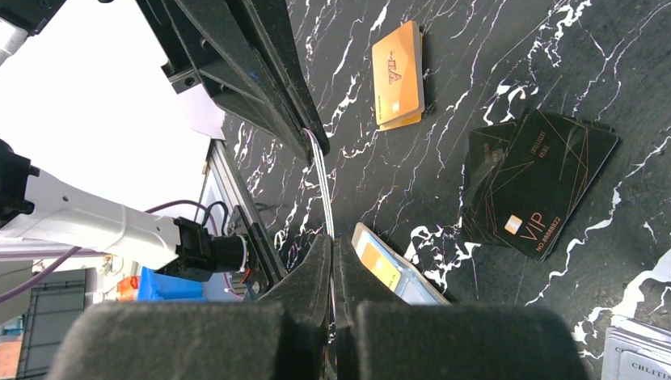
**Question:** How far would I have to move to get from the surface at (579, 122) to the surface at (436, 33) in a straight line? (in inches) Number only.
**Answer:** 6.0

**Question:** Determine whether the surface at (202, 200) is positioned farther from the camera than the surface at (436, 33). Write 1 for yes and 0 for no.
**Answer:** 1

**Question:** i need the depth for the surface at (411, 111)
(in inches) Number only.
**Answer:** 12.3

